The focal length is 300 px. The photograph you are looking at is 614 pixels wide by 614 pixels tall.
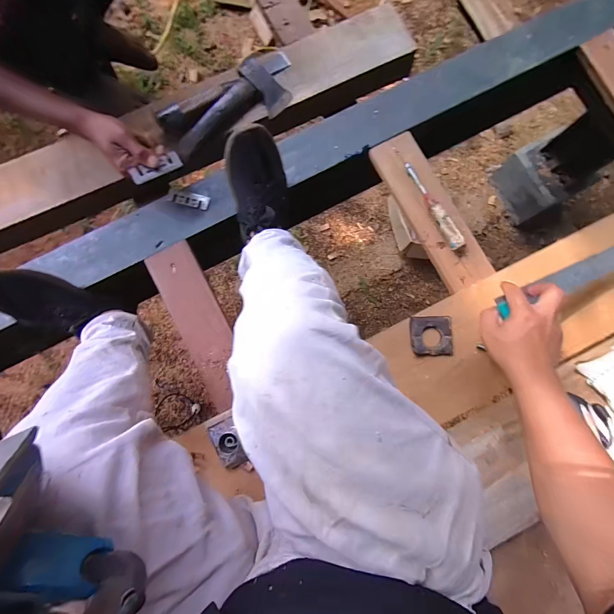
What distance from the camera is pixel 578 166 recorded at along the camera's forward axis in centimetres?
127.5

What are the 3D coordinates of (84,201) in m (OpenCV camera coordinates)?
(-0.520, -0.246, 0.711)

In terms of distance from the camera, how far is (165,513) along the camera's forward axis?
1.016 ft

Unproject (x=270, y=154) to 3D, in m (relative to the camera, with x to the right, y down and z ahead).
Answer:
(-0.063, -0.260, 0.517)

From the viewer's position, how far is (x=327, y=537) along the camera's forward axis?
25.2 cm

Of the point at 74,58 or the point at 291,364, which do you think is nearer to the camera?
the point at 291,364

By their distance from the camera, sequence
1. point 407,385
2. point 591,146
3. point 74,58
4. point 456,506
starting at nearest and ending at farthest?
point 456,506 < point 407,385 < point 74,58 < point 591,146

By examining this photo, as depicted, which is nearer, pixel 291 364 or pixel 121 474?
pixel 291 364

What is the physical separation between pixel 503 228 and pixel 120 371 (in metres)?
1.80

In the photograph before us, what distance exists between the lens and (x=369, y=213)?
1.60 meters

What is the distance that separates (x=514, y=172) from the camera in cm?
142.7

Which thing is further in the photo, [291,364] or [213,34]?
[213,34]

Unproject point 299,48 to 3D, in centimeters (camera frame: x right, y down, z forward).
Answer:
(-1.9, -60.1, 70.9)

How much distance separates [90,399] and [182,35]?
2263mm

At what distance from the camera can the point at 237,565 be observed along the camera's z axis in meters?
0.33

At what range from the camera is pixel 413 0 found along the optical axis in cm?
176.9

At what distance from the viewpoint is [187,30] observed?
5.839 ft

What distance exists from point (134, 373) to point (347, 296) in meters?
1.18

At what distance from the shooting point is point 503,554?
21.78 inches

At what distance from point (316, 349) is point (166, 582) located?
0.27 meters

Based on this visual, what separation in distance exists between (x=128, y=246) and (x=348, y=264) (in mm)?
1106

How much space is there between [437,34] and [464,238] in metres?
1.89

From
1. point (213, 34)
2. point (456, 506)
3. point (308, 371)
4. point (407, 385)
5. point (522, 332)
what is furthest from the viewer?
point (213, 34)
